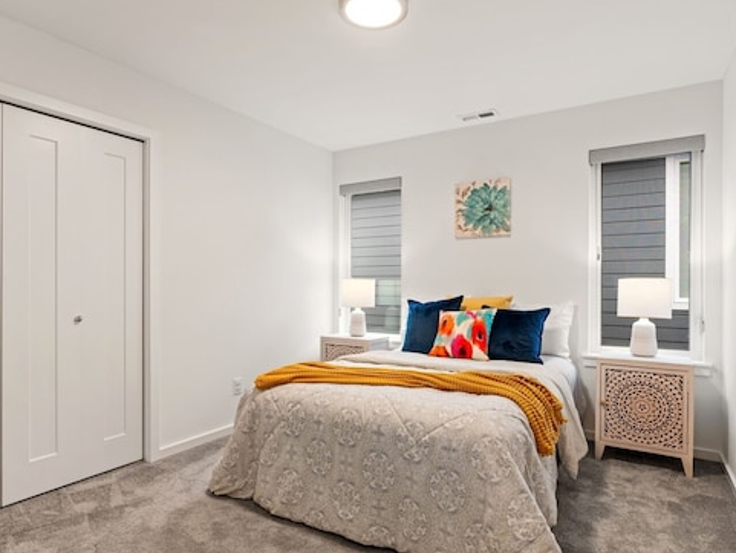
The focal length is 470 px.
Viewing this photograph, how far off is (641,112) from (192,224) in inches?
130

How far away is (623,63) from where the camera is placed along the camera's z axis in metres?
2.86

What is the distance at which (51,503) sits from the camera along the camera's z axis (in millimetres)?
2511

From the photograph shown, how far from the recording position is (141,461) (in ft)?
10.2

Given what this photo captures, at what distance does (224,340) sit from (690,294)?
11.1ft

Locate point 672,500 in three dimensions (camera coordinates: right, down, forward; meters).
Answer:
(1.60, 1.17, 2.48)

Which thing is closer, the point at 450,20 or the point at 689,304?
the point at 450,20

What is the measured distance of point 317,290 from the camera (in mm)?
4629

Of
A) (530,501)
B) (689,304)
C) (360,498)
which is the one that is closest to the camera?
(530,501)

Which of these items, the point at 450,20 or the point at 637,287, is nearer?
the point at 450,20

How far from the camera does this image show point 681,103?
319cm

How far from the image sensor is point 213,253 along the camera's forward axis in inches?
140

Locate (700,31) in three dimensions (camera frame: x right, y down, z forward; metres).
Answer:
(1.77, -1.30, 2.48)

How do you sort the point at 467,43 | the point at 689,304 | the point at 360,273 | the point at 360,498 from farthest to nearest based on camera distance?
the point at 360,273 > the point at 689,304 > the point at 467,43 > the point at 360,498

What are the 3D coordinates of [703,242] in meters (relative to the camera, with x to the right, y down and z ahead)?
(2.27, -0.23, 3.17)

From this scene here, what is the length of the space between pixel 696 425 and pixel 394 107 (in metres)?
3.06

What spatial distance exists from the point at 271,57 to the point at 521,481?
103 inches

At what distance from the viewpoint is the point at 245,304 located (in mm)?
3823

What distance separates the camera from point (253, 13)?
2.37 meters

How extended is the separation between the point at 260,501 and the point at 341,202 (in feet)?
10.2

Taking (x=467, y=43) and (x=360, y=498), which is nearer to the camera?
(x=360, y=498)

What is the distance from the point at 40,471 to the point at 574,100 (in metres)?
4.14

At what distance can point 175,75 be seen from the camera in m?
3.11
